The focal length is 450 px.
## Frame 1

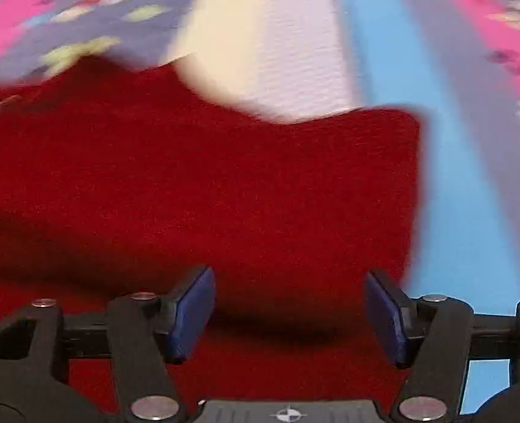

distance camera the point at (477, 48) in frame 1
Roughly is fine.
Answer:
Estimated at 57 centimetres.
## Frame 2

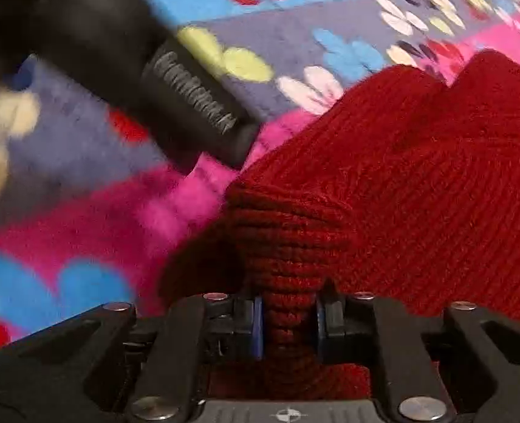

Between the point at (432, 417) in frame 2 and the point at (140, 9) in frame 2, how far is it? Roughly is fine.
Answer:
roughly 11 centimetres
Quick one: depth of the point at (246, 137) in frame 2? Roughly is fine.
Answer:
It's 14 centimetres away.
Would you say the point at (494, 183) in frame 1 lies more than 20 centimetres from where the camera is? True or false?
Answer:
true
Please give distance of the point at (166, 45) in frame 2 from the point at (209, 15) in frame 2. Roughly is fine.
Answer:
~22 centimetres
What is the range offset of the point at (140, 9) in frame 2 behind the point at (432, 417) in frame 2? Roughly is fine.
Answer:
That's about 5 centimetres.
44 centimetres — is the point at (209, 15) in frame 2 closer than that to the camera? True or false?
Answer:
true
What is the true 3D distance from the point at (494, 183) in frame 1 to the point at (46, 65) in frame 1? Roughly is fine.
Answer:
Straight line: 47 centimetres.
